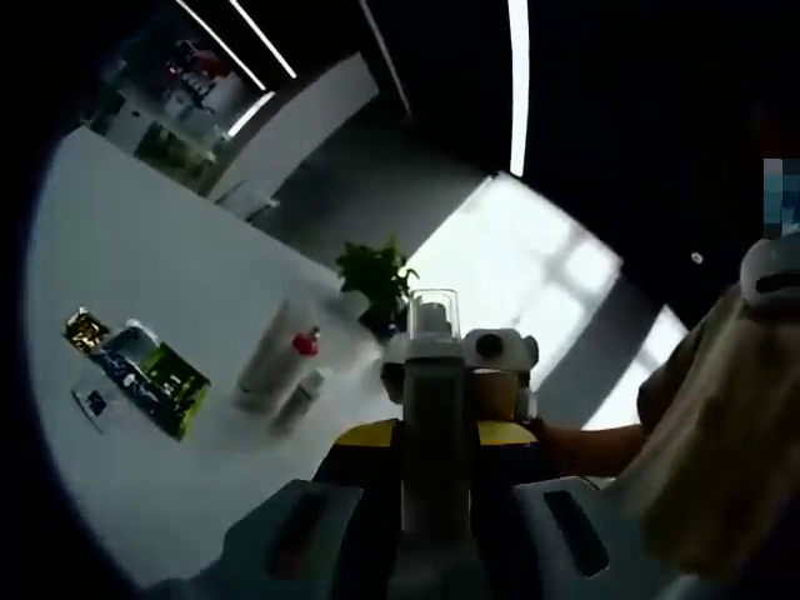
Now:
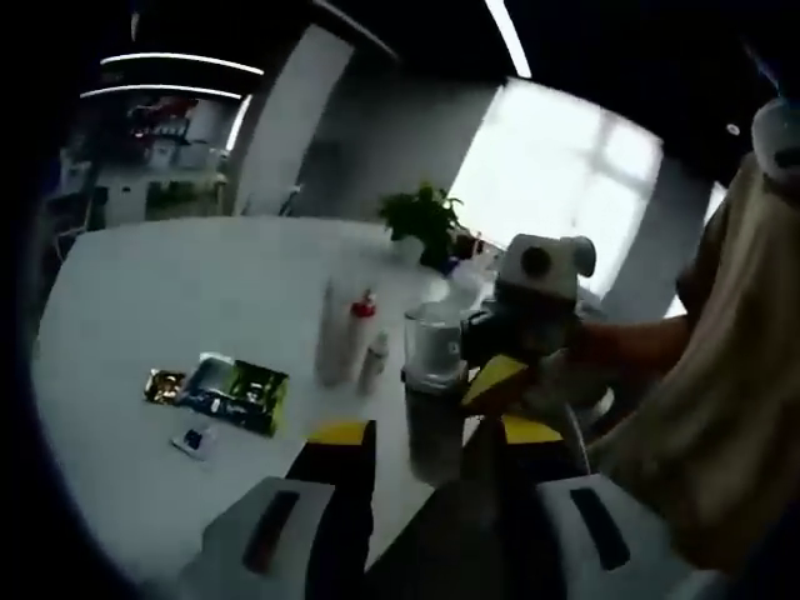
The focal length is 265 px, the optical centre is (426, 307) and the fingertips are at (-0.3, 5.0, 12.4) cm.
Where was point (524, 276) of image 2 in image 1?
[478, 356]
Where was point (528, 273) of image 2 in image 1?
[480, 354]
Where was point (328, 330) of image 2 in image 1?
[267, 351]
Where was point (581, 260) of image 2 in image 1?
[532, 354]
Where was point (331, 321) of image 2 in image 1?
[274, 343]
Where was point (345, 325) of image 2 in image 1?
[284, 353]
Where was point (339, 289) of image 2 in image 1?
[291, 314]
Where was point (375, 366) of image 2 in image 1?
[302, 406]
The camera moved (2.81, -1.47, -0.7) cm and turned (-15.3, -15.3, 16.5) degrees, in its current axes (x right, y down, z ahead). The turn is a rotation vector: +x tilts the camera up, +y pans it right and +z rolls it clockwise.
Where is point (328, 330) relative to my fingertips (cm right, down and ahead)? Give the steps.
Same point in image 1: (267, 351)
Lens distortion: too large to triangulate
Depth by eye ≈ 33.5 cm
Right of the camera ≈ -13.1 cm
Down from the camera ≈ 3.1 cm
Offset = (right, down, depth) − fingertips = (-13.1, 3.1, 33.5) − (-0.3, 5.0, 12.4) = (-12.8, -1.9, 21.1) cm
Between the fingers? no
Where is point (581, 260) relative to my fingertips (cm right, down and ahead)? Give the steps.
Same point in image 1: (532, 354)
Lens distortion: too large to triangulate
Depth by eye ≈ 19.9 cm
Right of the camera ≈ 13.5 cm
Down from the camera ≈ -4.0 cm
Offset = (right, down, depth) − fingertips = (13.5, -4.0, 19.9) − (-0.3, 5.0, 12.4) = (13.8, -9.0, 7.5) cm
Between the fingers? no
